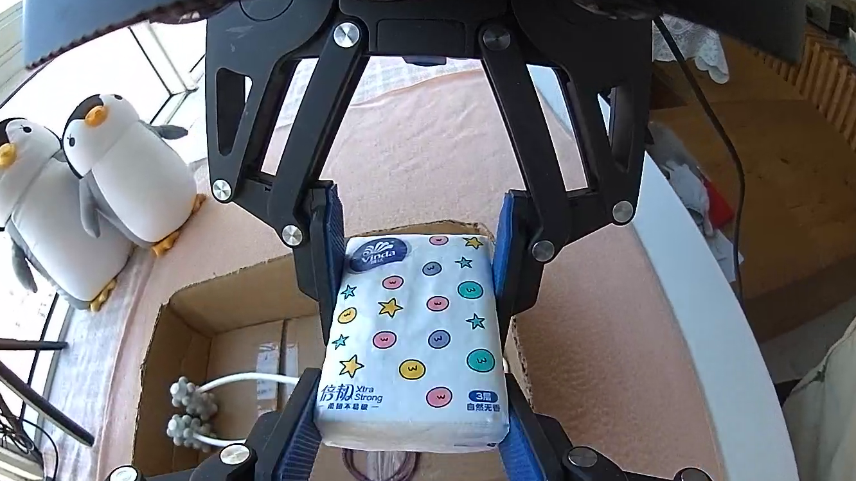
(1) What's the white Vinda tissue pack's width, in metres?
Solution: 0.050 m
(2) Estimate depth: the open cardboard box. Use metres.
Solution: 0.322 m
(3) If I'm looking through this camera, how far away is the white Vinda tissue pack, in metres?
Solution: 0.112 m
